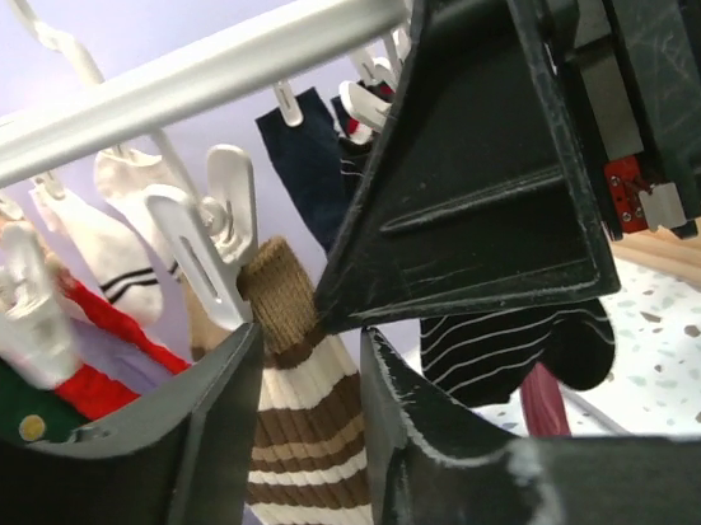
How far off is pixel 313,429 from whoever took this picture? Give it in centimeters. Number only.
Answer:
16.1
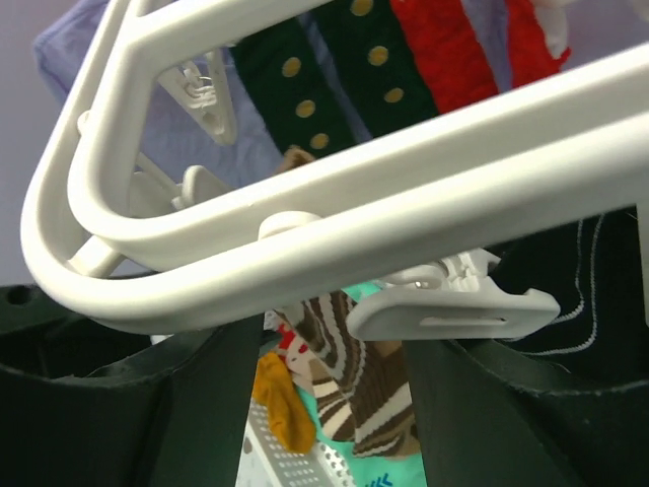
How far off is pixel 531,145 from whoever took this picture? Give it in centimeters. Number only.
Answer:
6.9
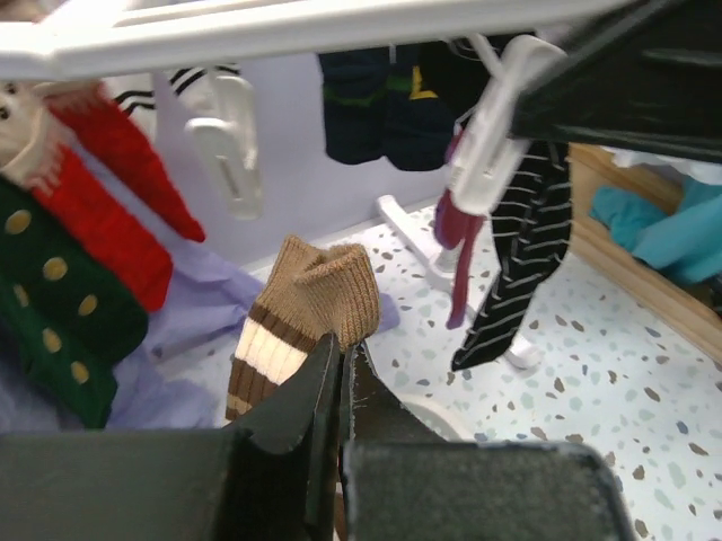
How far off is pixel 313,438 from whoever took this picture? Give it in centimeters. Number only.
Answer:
7.1
